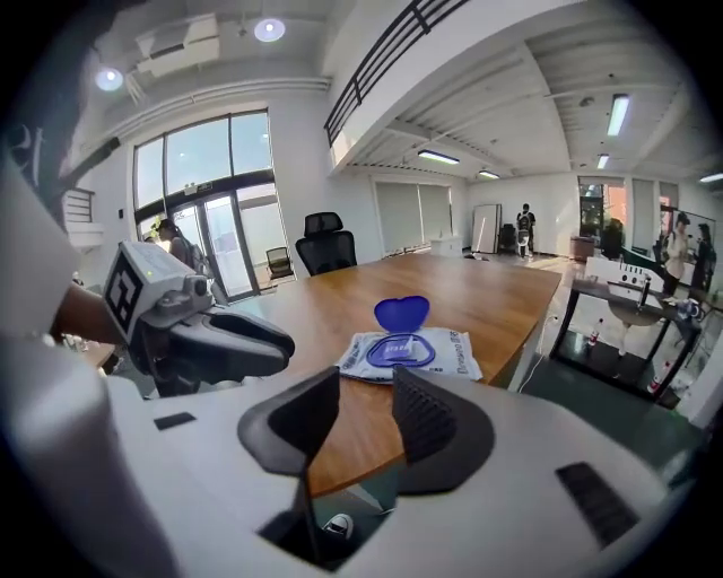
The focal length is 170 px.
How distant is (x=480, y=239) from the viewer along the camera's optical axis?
4.967 metres

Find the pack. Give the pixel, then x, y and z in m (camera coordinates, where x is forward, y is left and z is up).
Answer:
[412, 353], at (0.258, -0.081, -0.115)

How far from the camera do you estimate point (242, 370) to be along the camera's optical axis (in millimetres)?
114

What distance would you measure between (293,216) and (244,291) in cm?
209.1

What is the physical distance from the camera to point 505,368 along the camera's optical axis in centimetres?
22.2

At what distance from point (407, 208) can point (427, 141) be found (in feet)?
7.441

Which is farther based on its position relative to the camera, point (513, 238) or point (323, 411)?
point (513, 238)

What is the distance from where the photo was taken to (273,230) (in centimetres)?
360.5

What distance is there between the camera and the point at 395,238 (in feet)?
15.215

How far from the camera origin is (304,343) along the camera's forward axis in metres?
0.383

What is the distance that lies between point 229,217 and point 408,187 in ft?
15.210

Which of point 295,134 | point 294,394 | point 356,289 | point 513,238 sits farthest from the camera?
point 513,238

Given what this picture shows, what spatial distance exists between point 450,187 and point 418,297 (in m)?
6.214

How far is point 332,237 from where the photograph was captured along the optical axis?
1.445 metres

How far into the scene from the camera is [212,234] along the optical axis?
9.823ft

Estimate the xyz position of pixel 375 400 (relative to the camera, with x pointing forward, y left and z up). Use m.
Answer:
(0.219, -0.019, -0.171)

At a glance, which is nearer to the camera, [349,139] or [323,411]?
[323,411]

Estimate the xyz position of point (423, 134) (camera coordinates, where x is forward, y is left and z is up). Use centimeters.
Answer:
(219.3, -98.8, 242.2)
